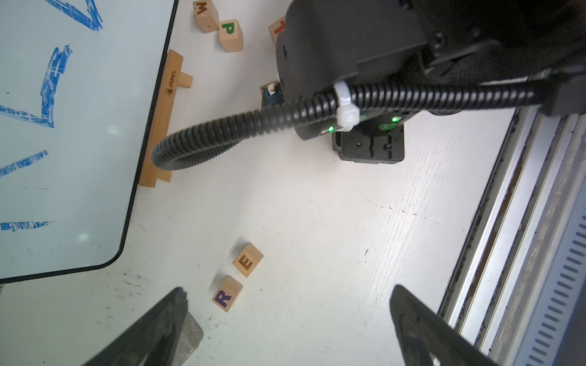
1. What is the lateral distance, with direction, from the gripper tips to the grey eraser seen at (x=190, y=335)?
15.0 cm left or so.
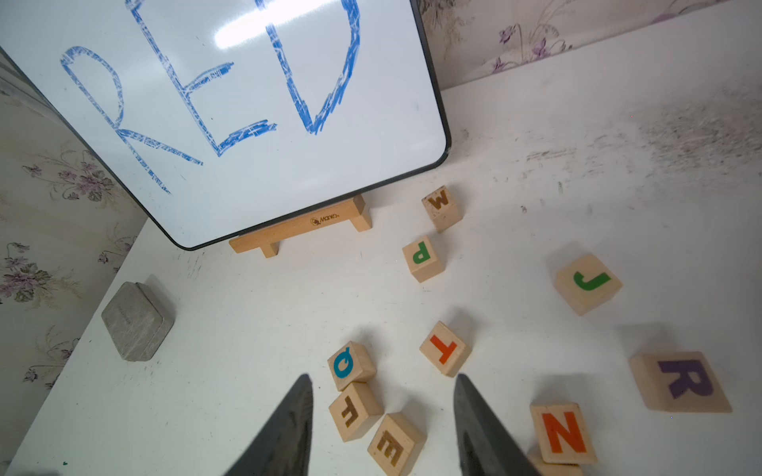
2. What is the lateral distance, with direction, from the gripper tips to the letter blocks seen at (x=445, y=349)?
4.9 cm right or so.
